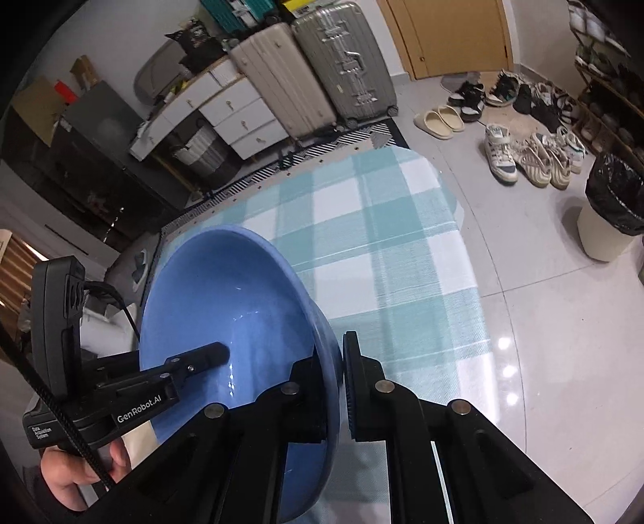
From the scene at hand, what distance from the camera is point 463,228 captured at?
0.73m

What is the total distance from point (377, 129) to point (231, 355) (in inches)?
50.46

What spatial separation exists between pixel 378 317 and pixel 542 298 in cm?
62.1

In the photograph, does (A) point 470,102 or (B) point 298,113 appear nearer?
(A) point 470,102

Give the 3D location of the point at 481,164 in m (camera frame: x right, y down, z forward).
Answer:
(0.595, -0.462, 0.792)

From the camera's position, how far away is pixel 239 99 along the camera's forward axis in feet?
3.21

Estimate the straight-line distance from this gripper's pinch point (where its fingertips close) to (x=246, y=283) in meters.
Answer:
0.09

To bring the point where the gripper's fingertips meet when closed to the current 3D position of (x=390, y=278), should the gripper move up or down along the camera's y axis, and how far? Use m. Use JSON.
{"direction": "up", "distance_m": 0.037}

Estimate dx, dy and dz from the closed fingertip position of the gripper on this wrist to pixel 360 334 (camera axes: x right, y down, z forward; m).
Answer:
(0.029, 0.025, 0.141)

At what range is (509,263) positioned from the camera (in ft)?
2.04

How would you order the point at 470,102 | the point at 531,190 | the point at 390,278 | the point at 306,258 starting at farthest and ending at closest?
the point at 470,102
the point at 531,190
the point at 306,258
the point at 390,278

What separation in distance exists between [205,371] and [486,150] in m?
1.11

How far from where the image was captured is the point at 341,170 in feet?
1.30

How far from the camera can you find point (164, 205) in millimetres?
1512

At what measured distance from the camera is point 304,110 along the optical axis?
1.08m

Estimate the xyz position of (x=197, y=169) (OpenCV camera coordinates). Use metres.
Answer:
(-0.893, -0.714, 1.334)

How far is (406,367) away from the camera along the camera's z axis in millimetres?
236

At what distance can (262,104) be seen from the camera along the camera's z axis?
1.03 m

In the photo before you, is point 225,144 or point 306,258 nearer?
point 306,258

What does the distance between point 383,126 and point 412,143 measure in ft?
0.77

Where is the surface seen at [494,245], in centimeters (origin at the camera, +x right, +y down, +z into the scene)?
(51.0, -10.7, 66.6)

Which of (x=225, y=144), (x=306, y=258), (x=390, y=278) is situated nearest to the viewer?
(x=390, y=278)

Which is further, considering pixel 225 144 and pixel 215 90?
pixel 225 144

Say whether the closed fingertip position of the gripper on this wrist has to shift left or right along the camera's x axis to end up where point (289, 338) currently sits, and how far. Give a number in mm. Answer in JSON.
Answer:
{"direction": "left", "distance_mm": 34}

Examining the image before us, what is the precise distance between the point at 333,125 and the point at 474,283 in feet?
4.19

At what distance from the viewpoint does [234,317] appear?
0.19 m

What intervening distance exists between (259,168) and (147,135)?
808 millimetres
